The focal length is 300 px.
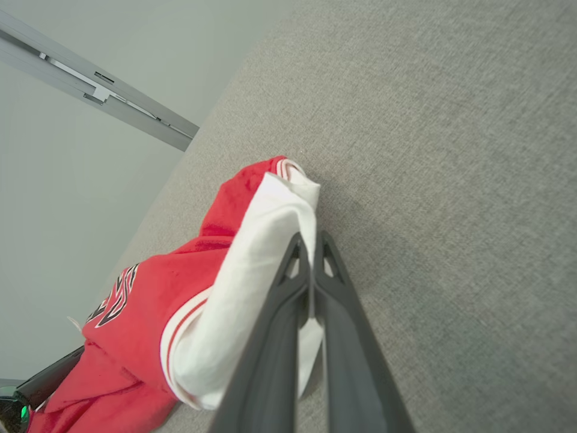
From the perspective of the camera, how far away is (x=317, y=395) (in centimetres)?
13.6

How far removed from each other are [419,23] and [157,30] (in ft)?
1.89

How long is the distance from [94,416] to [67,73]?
611 mm

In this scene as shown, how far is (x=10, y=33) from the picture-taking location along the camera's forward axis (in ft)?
1.64

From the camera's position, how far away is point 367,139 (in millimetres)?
159

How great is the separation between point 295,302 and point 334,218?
0.292ft

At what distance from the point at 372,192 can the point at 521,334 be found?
0.267ft

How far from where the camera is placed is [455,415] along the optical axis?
0.10m

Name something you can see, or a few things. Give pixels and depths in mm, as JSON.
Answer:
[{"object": "garment", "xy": [139, 337], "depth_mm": 187}, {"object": "metal rail", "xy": [97, 90], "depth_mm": 594}]

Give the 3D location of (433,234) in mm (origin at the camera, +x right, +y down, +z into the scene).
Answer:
(60, 7, 120)

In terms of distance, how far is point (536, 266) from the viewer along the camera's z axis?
95mm

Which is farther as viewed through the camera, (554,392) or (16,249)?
(16,249)

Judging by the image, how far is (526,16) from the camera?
0.391 ft

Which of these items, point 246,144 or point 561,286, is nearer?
point 561,286

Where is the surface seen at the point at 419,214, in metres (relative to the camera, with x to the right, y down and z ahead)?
(0.057, -0.001, 0.127)

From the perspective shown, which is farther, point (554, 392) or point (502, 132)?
point (502, 132)

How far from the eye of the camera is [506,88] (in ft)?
0.38

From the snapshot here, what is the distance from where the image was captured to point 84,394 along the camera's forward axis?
218 millimetres
